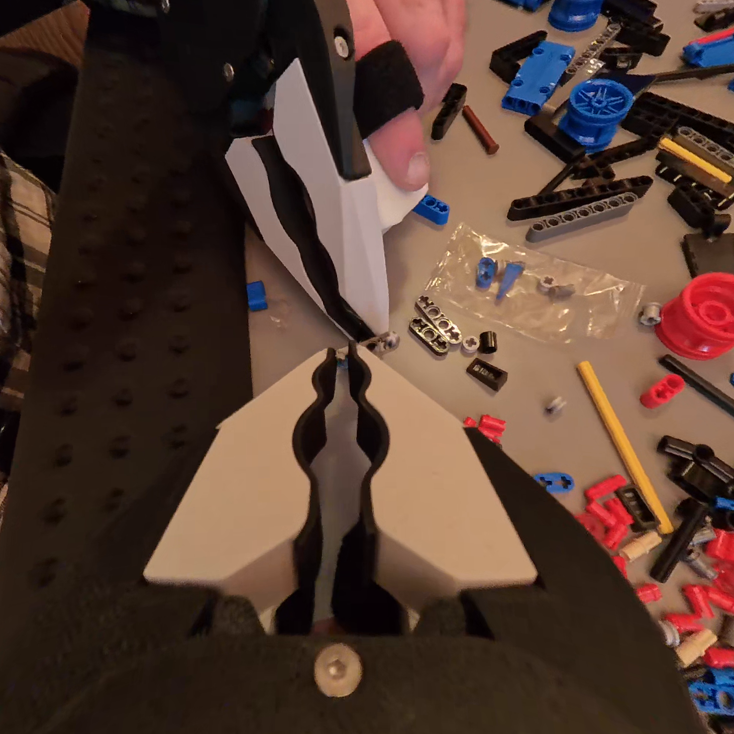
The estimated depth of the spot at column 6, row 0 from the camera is 11.4 cm.
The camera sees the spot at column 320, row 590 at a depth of 14.8 cm.
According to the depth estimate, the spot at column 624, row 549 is 14.9 cm from the camera.
